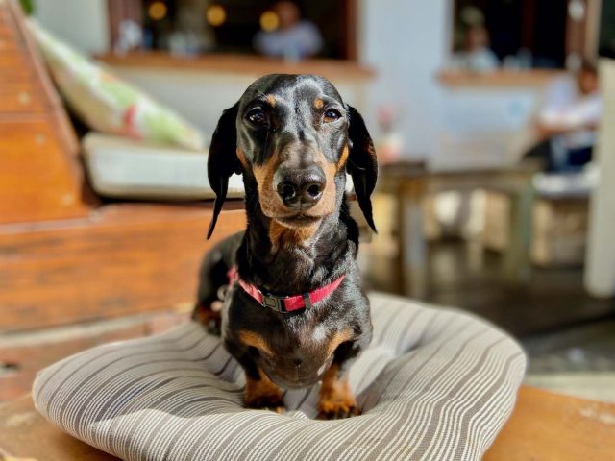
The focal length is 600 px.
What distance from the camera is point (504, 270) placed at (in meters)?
2.58

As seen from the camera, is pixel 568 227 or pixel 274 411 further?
pixel 568 227

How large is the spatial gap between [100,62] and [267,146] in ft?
8.43

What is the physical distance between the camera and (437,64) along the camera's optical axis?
142 inches

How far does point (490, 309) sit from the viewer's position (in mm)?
2213

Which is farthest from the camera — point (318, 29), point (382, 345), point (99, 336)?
point (318, 29)

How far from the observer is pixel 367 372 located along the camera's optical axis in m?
0.85

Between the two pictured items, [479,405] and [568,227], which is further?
[568,227]

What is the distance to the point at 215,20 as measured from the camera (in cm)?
545

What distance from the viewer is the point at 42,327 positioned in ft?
4.11

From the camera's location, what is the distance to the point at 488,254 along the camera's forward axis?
3.05m

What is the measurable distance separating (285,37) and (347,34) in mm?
577

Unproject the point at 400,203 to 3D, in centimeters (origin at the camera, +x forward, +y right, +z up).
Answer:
(218, 34, 10)

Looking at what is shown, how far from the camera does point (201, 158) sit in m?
1.00

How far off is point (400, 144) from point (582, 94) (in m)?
1.33

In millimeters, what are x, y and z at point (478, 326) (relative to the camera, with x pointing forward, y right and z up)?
(955, 273, -153)

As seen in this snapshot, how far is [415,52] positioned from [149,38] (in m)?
1.99

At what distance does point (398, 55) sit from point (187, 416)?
10.3 ft

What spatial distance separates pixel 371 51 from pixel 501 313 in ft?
6.27

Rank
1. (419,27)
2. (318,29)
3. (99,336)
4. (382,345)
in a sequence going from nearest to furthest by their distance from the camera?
(382,345) < (99,336) < (419,27) < (318,29)

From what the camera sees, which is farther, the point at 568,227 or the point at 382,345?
the point at 568,227

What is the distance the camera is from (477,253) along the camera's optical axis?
3.10 m

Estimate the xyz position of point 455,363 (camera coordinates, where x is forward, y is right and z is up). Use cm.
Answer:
(82, 20, -18)
